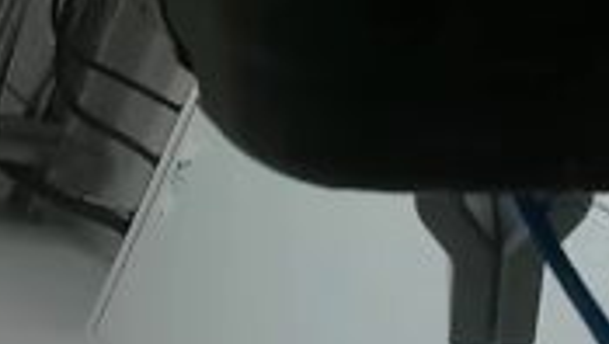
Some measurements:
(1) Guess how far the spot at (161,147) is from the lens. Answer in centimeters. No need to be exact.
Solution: 205
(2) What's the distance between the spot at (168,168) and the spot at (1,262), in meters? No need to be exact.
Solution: 0.40
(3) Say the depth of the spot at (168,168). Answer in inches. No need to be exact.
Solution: 69
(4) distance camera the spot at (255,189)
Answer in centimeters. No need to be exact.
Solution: 163
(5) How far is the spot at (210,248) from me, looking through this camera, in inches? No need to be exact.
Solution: 66
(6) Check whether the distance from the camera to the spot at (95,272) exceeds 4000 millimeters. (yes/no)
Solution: No
